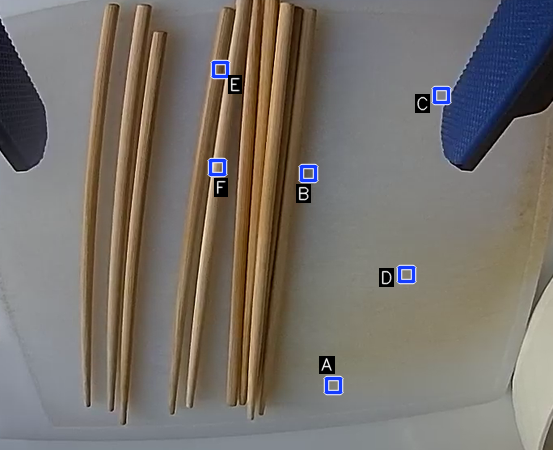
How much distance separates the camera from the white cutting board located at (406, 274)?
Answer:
approximately 28.4 cm
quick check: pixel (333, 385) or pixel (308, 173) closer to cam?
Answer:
pixel (308, 173)
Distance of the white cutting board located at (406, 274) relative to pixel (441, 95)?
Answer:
approximately 10.5 cm
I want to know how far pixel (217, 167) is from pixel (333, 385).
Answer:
approximately 16.2 cm
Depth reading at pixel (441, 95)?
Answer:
approximately 24.8 cm
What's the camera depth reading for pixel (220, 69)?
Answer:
approximately 22.6 cm
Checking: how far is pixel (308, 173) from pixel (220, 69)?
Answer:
approximately 6.9 cm
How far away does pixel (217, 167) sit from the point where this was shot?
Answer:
approximately 24.2 cm
